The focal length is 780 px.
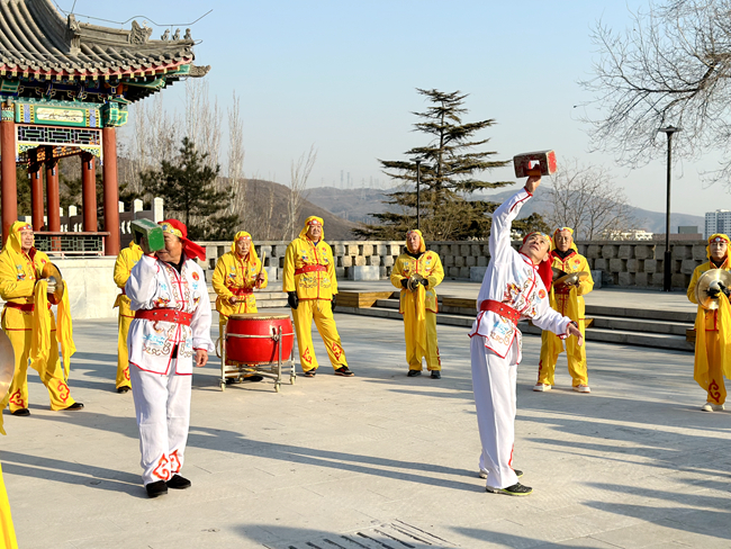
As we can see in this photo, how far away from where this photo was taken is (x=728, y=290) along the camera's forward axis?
7.52m

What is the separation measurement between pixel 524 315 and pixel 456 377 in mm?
4374

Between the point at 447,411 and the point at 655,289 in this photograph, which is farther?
the point at 655,289

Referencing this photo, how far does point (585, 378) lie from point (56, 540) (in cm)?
603

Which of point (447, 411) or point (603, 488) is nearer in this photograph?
point (603, 488)

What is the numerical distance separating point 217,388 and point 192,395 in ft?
1.72

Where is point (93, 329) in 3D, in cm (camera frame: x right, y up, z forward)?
(-522, -105, 1504)

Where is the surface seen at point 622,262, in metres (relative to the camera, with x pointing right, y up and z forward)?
(7.28, 0.33, 22.16)

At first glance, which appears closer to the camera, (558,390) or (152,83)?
(558,390)

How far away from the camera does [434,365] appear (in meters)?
9.54

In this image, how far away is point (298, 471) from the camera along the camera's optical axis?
5.55 metres

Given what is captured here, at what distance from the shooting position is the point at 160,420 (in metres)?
5.10

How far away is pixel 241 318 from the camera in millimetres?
8766

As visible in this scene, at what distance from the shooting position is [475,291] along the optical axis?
20297 millimetres

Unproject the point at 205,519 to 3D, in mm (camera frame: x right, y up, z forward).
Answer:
(-932, -1423, 4551)

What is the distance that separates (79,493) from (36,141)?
13684 millimetres

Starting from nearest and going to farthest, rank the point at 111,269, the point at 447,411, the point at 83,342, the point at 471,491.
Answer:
1. the point at 471,491
2. the point at 447,411
3. the point at 83,342
4. the point at 111,269

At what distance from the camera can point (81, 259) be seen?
55.4 feet

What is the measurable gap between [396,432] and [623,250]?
17.0 metres

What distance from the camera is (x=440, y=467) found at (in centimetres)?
565

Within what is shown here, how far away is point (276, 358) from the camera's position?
29.1 feet

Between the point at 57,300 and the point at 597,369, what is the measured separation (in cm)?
669

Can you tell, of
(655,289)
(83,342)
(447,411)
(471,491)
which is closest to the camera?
(471,491)
